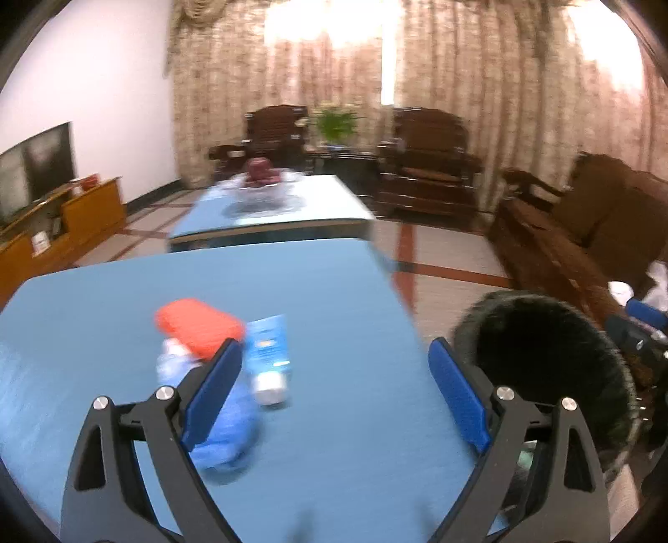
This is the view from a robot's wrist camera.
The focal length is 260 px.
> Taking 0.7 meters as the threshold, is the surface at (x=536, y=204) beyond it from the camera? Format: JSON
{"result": true}
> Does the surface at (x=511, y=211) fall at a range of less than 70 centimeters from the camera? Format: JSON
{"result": false}
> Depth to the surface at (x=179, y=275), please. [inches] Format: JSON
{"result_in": 16.7}
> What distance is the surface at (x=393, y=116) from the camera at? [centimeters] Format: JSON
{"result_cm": 221.0}
